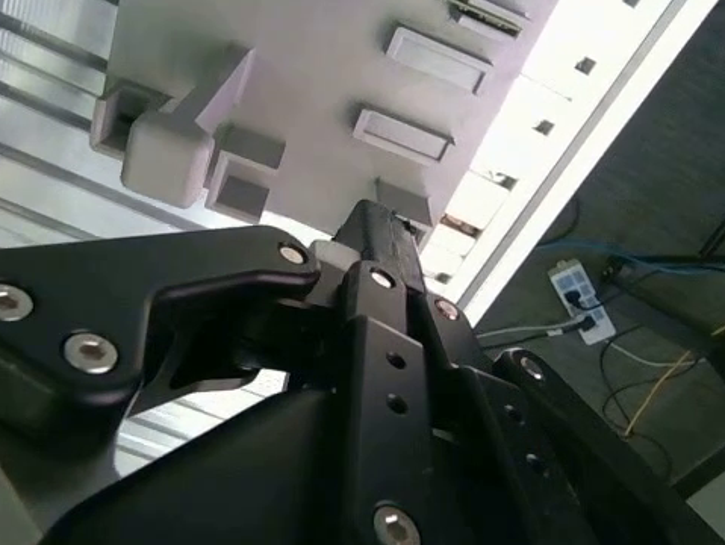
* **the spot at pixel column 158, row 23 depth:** 32 centimetres
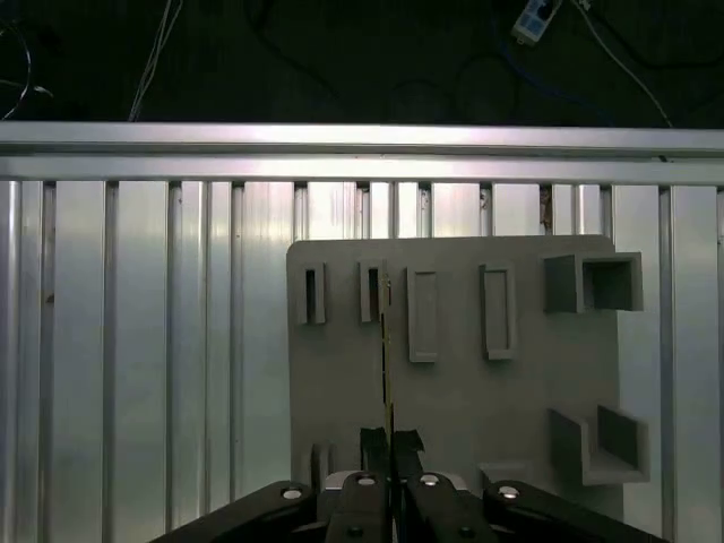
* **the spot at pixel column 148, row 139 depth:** 28 centimetres
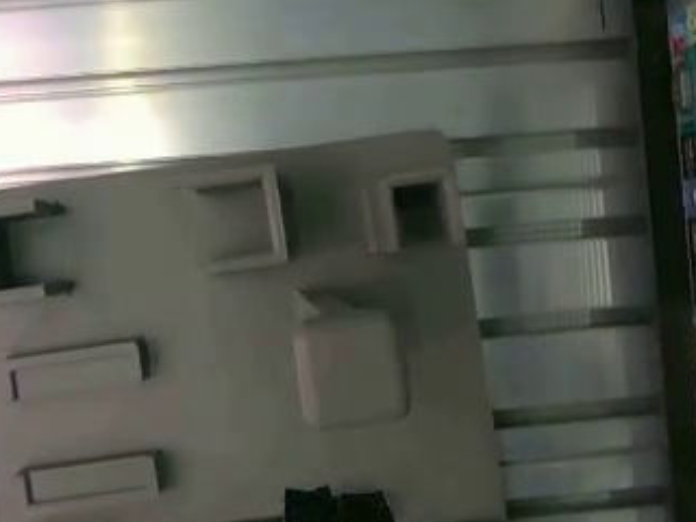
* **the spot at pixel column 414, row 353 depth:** 37 centimetres
